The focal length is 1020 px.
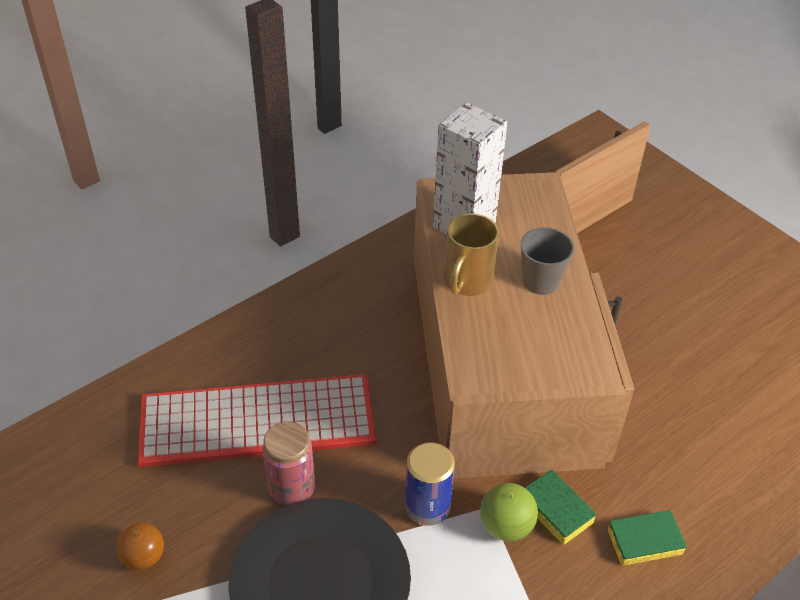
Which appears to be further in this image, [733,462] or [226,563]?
[733,462]

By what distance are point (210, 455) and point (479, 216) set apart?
53.9 centimetres

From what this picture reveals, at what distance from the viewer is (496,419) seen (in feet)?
4.672

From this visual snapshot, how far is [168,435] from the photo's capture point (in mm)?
1554

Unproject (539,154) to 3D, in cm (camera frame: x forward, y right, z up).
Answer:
(204.6, 28.0, 29.2)

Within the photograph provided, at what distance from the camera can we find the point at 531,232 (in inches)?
59.70

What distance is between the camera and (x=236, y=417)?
1.579m

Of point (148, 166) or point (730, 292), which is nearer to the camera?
point (730, 292)

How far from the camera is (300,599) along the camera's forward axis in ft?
4.543

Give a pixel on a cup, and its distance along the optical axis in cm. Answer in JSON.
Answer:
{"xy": [545, 251], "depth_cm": 154.5}

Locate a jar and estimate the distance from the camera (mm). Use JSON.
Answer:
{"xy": [288, 463], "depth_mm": 1408}

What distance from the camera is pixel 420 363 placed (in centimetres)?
167.6

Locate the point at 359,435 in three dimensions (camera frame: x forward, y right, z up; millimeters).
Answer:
(1557, -62, -207)

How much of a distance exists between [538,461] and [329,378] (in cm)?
35.9

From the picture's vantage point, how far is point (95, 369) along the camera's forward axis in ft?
8.246

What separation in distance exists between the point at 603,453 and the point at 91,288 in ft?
5.415

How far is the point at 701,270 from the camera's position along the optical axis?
6.011ft

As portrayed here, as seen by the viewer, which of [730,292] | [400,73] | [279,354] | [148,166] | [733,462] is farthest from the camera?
[400,73]

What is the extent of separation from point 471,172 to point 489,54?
208.1cm
